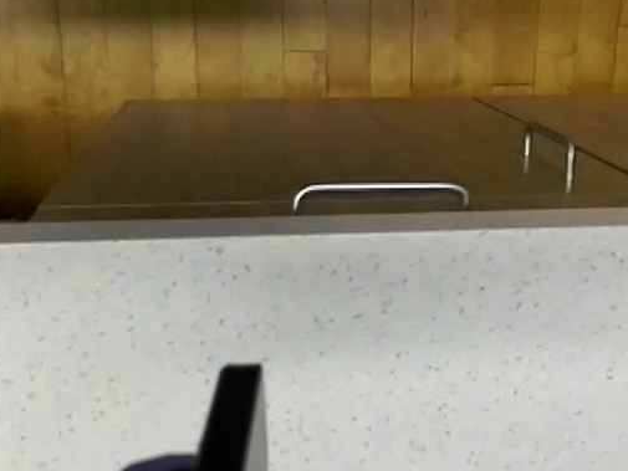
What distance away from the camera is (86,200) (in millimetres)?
622

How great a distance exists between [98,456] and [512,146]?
508 millimetres

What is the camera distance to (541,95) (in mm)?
1284

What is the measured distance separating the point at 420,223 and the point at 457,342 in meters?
0.06

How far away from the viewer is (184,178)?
694mm

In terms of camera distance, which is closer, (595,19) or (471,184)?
(471,184)

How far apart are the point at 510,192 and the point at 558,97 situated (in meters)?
0.67

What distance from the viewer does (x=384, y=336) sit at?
1.415 feet

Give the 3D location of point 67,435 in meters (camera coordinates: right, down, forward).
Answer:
(-0.117, 0.095, 0.430)

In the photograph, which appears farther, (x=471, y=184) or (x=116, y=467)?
(x=471, y=184)

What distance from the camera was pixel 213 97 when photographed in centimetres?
125.2

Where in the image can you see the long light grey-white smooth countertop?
(491, 352)

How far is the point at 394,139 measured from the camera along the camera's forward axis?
2.869ft

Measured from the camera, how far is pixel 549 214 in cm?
43.5

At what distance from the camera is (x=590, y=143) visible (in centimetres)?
82.2

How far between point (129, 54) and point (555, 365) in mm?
914

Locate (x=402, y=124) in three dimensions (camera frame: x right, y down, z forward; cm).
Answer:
(9.5, -11.7, 97.6)

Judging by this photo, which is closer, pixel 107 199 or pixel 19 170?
pixel 107 199
